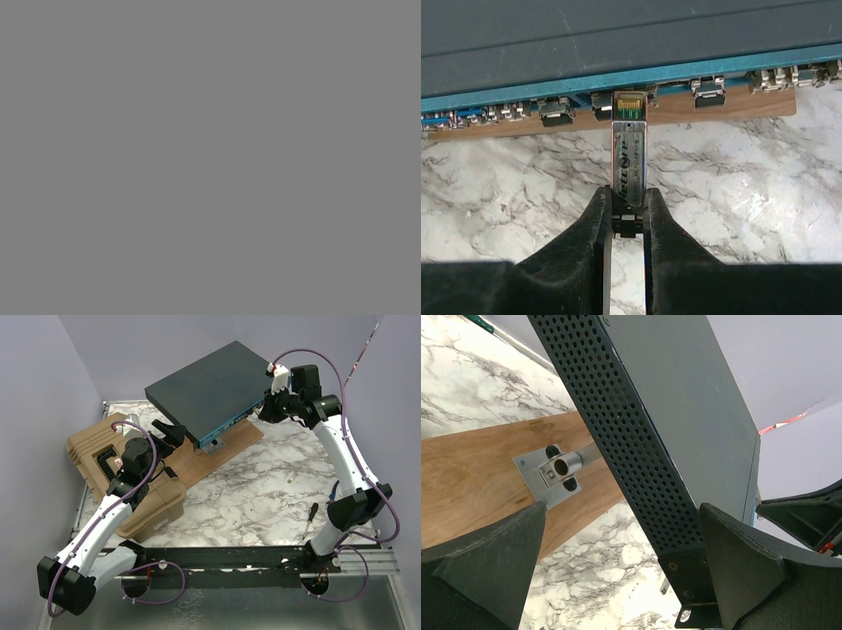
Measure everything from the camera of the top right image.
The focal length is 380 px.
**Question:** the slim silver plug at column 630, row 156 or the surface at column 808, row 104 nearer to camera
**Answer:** The slim silver plug at column 630, row 156

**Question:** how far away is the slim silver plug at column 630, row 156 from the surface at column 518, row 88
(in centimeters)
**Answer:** 4.9 cm

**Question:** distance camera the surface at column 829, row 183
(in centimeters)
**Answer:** 41.3 cm

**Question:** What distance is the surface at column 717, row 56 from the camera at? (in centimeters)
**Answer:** 13.2 cm

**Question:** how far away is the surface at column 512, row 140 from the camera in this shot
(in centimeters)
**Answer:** 47.0 cm

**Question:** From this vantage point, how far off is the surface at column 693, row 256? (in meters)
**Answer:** 0.082 m

